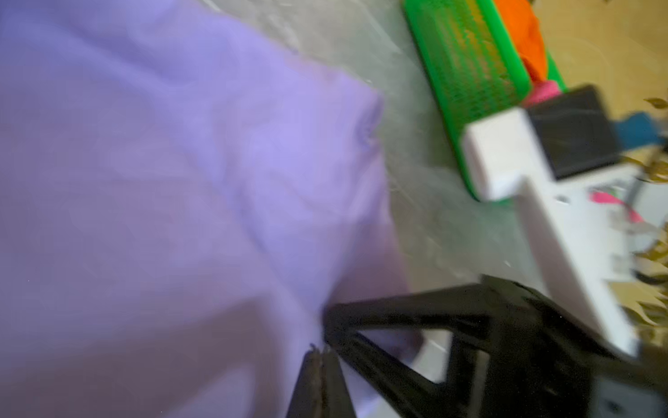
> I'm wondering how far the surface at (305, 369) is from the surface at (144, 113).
97 mm
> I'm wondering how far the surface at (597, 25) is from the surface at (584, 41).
25 mm
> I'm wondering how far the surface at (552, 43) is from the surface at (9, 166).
710 mm
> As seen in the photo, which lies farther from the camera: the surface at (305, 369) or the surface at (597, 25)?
The surface at (597, 25)
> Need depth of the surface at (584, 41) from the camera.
512 mm
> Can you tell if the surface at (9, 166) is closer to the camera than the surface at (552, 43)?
Yes
